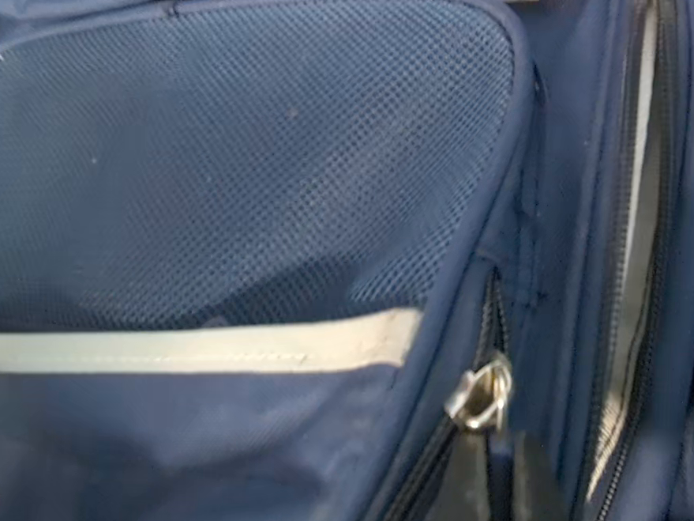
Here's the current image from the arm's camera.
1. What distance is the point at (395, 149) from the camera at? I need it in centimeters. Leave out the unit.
12
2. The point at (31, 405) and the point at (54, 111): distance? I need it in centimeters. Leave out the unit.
8
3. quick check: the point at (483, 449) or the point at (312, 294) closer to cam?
point at (483, 449)
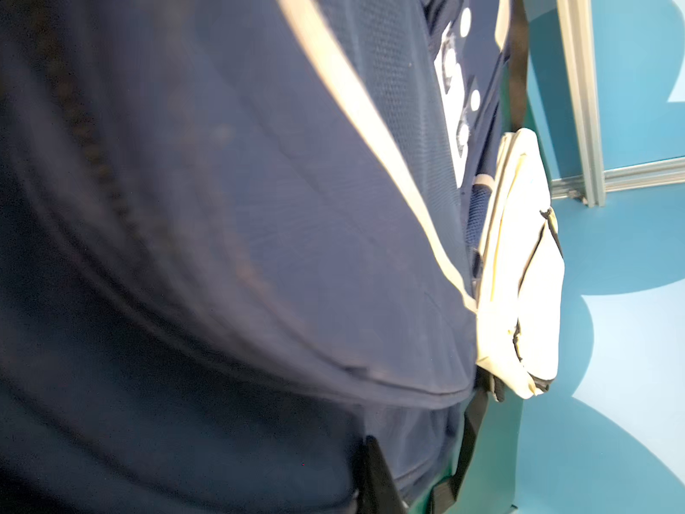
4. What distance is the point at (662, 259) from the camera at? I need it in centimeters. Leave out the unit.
55
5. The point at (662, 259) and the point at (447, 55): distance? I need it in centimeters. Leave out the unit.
68
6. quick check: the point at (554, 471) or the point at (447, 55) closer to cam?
point at (447, 55)
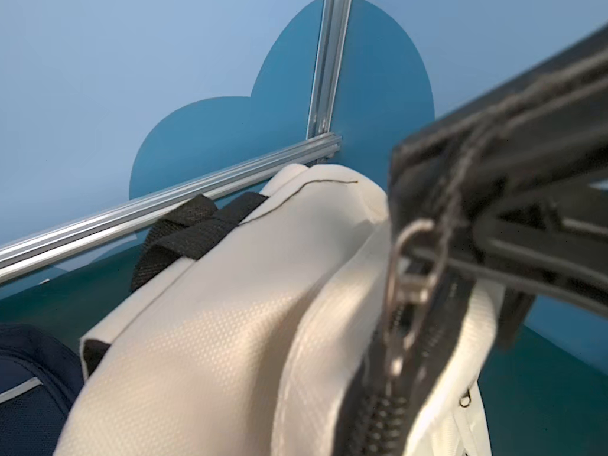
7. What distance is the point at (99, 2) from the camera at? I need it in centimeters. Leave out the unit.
48
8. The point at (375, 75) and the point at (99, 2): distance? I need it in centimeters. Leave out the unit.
43
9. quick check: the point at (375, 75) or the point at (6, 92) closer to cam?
point at (6, 92)
